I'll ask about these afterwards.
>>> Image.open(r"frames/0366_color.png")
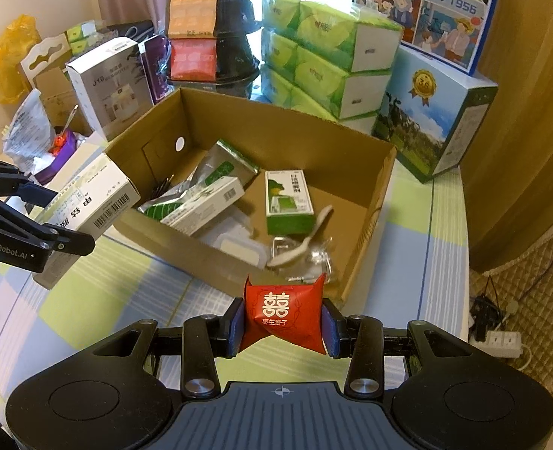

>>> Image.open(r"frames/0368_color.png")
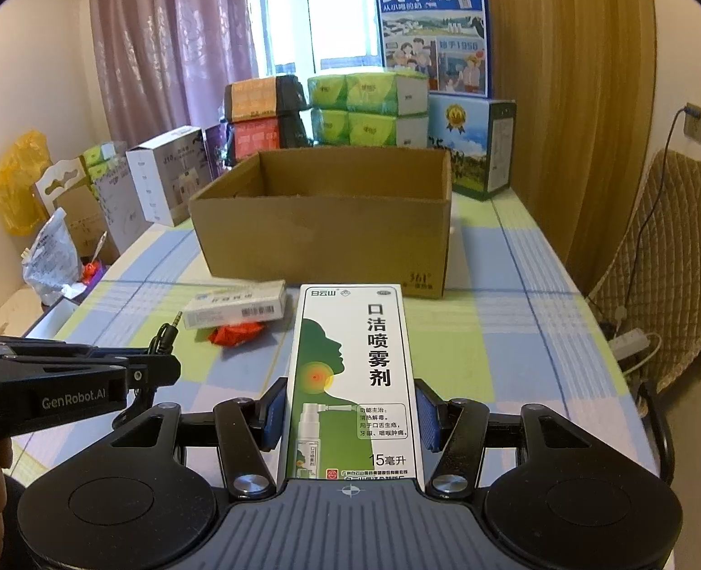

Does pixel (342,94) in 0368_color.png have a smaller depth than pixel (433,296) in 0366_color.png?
no
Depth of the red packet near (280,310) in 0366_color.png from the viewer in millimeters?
approx. 129mm
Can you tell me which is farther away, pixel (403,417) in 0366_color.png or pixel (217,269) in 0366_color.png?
pixel (217,269) in 0366_color.png
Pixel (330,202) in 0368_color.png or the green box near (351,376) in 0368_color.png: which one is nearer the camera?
the green box near (351,376) in 0368_color.png
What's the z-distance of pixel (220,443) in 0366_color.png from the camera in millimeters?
approx. 39mm
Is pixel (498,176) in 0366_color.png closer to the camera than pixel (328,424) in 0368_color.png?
no
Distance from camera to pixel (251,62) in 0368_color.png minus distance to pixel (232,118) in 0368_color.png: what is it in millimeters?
approx. 671mm
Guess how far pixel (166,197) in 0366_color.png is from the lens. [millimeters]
approx. 377mm
